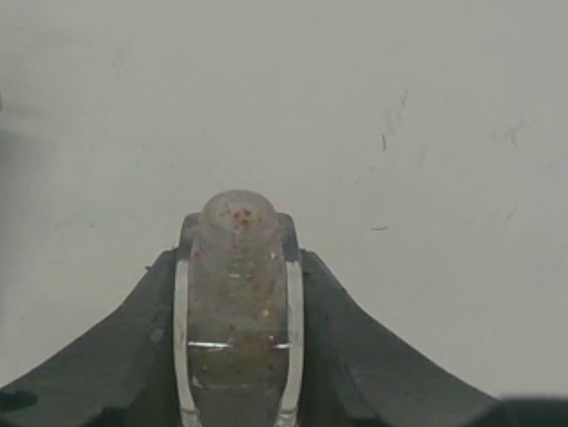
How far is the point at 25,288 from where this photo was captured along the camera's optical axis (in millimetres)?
479

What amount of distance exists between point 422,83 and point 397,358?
489 mm

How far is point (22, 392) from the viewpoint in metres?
0.08

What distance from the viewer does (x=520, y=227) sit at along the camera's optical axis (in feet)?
1.71

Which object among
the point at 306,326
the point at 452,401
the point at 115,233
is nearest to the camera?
the point at 452,401

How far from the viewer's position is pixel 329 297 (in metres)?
0.12

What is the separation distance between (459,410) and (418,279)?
0.44 m

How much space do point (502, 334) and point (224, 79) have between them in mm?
278

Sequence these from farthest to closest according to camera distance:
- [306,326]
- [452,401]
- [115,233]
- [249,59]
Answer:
[249,59]
[115,233]
[306,326]
[452,401]

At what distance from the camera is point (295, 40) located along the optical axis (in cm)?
55.7

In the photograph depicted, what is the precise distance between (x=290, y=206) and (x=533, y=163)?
0.19 m

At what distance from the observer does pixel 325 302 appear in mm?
112

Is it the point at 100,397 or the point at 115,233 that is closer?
the point at 100,397

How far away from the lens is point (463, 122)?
546 millimetres

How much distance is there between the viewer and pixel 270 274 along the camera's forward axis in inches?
4.52

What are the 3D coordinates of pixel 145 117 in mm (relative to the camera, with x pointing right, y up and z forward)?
(-106, 74, 527)

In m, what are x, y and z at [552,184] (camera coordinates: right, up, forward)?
(0.202, 0.022, 0.534)

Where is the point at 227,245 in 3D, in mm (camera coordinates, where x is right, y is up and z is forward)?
(-9, -5, 116)

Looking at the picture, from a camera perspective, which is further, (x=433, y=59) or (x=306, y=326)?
(x=433, y=59)

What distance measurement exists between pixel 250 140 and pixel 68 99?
5.71 inches

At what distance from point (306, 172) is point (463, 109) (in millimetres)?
136

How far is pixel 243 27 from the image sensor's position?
0.56 m
